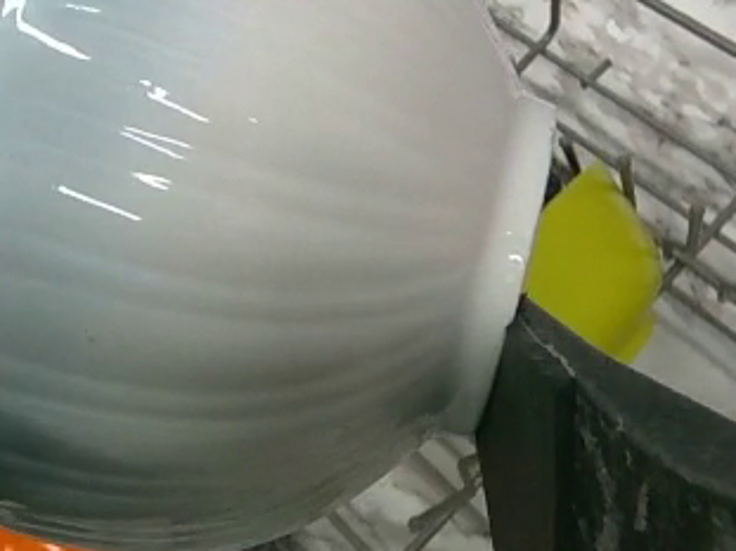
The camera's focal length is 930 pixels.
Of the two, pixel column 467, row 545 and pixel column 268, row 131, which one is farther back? Pixel column 467, row 545.
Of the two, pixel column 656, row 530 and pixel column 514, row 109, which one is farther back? Pixel column 514, row 109.
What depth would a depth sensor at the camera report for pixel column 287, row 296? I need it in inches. About 4.0 inches.
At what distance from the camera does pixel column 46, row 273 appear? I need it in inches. About 3.8 inches.
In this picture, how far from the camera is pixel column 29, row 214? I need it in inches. About 3.8 inches.
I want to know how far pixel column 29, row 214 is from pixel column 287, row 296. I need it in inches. About 1.2 inches.
